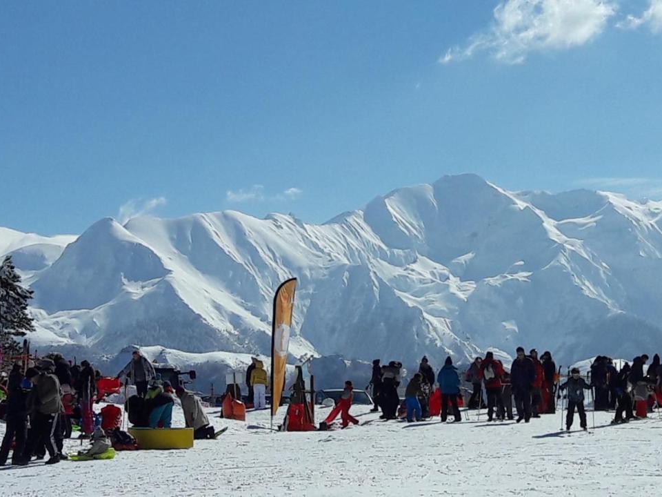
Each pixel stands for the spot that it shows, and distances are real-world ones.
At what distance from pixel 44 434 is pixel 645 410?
1310 centimetres

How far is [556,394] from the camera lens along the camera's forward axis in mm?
26670

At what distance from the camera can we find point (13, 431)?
45.9ft

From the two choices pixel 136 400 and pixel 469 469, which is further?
pixel 136 400

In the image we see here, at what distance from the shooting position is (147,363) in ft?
74.2

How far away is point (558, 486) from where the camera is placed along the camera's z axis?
9.93 m

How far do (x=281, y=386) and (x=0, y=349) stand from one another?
7.29 metres

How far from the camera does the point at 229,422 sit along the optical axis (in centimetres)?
2355

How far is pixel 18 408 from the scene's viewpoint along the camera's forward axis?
1387 cm

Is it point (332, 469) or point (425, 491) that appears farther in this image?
point (332, 469)

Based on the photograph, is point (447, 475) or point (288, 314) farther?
point (288, 314)

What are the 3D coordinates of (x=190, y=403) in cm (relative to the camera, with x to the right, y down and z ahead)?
(-245, 271, 1888)

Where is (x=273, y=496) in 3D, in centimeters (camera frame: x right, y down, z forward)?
(-53, 227, 988)

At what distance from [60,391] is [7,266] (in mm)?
37811

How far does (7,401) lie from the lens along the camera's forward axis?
1395cm

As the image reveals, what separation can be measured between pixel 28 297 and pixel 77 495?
42537mm

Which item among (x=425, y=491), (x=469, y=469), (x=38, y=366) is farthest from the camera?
(x=38, y=366)

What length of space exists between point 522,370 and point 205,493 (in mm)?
10906

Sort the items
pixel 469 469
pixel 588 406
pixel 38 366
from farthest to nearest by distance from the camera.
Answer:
pixel 588 406, pixel 38 366, pixel 469 469

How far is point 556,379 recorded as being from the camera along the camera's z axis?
78.9 feet

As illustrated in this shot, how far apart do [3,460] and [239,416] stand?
432 inches

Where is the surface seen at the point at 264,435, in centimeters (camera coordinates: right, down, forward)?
(-126, 355, 2047)

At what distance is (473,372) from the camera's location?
23472mm
